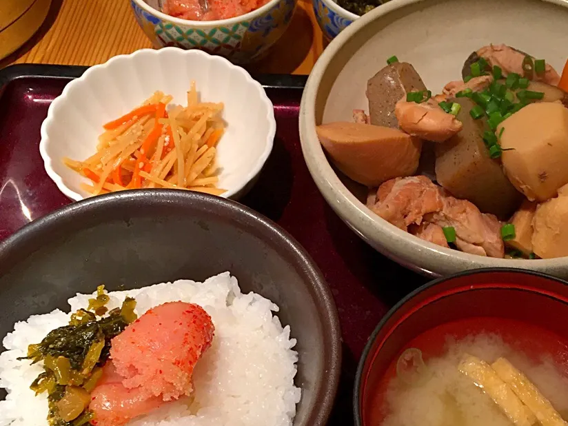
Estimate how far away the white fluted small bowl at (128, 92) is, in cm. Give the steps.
Edge pixels: (40, 129), (275, 123)
Real span ≈ 12.4 cm
Span in the image = √((275 − 40)² + (129 − 123)²) = 235 px
Focal length ≈ 850 px
Distance from the camera = focal length × real span ÷ span in the image = 850 × 12.4 ÷ 235 = 44.9 cm
